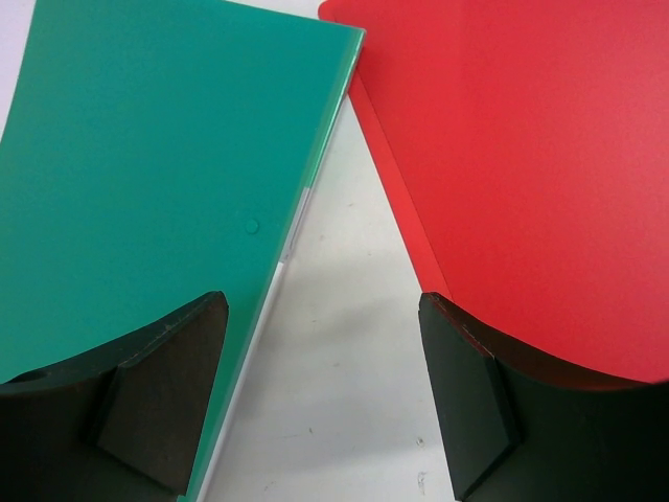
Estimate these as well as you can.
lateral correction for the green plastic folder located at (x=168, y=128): Left
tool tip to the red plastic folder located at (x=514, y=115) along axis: 4 in
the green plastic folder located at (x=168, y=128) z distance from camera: 9 in
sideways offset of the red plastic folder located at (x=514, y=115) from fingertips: 4 in to the right
